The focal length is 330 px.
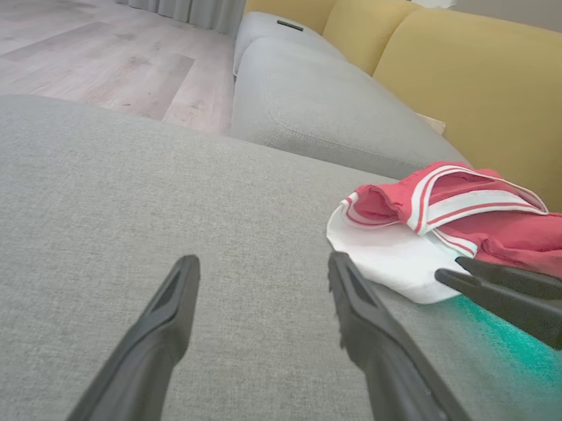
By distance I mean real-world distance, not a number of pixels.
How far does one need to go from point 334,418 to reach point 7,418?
15.3 cm

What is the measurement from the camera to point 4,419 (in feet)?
0.40

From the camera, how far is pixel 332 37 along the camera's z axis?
2.34 metres

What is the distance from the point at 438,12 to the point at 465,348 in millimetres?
1464

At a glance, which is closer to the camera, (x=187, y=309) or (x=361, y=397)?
(x=187, y=309)

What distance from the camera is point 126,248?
213mm

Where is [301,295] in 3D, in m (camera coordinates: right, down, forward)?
(0.014, 0.059, 0.228)

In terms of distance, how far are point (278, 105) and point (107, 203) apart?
0.54m

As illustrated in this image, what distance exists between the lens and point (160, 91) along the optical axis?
60.55 inches

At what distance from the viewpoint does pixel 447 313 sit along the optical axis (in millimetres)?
259

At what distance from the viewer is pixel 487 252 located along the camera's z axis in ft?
1.00

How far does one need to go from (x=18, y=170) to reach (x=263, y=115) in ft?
1.73

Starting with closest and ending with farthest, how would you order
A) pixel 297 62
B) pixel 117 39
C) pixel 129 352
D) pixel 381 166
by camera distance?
pixel 129 352
pixel 381 166
pixel 297 62
pixel 117 39

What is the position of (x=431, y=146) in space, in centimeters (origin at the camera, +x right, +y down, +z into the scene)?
(35.1, -14.9, 80.4)

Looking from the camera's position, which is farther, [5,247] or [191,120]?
[191,120]

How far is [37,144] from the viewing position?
284 mm

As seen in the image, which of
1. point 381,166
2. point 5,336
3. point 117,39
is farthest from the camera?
point 117,39

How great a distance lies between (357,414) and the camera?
17.5cm

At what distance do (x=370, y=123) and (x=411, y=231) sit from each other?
518mm

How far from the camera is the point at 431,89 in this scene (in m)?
1.17

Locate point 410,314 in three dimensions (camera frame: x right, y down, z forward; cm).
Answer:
(9.5, 7.7, 24.5)

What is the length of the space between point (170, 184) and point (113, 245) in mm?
89
